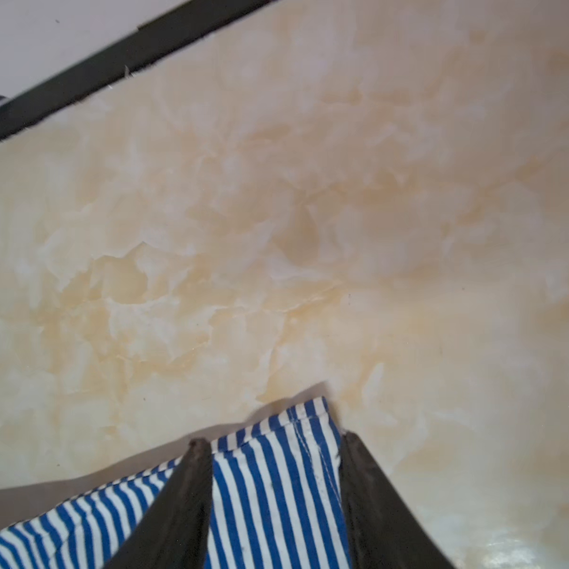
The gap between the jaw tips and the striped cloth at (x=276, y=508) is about 8 cm.
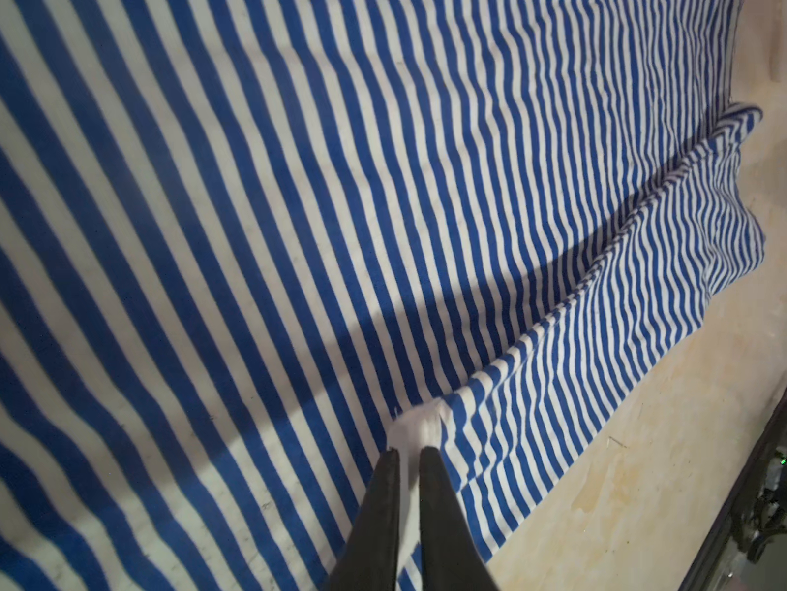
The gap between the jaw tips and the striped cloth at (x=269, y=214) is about 9 cm.
